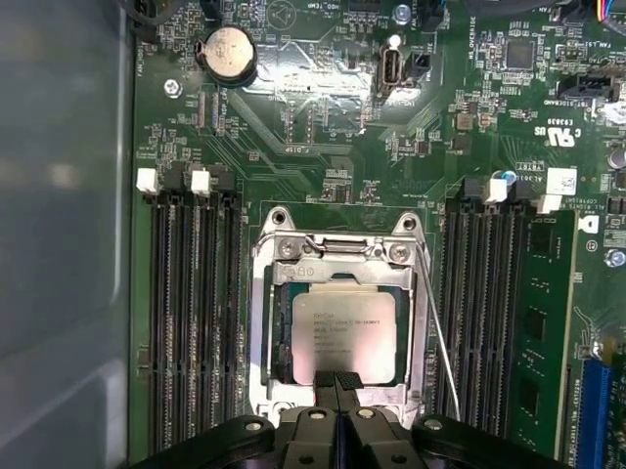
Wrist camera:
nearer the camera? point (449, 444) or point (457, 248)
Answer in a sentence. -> Point (449, 444) is in front.
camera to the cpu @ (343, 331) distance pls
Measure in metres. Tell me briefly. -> 0.163 m, roughly.
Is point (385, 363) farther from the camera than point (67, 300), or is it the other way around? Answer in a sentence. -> Point (385, 363) is further.
